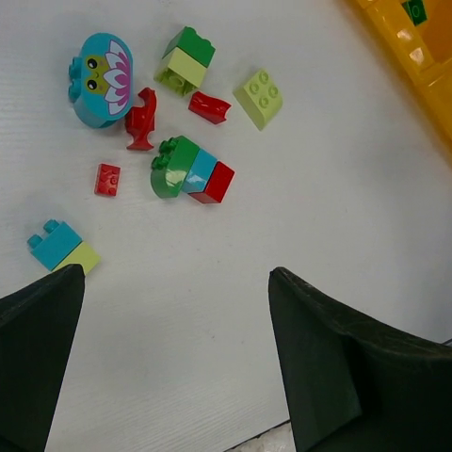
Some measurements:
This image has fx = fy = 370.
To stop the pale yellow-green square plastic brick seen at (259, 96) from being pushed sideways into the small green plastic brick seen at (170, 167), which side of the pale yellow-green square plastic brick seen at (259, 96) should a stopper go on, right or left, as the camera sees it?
Left

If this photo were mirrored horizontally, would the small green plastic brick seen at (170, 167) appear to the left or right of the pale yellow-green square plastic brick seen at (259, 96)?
Right

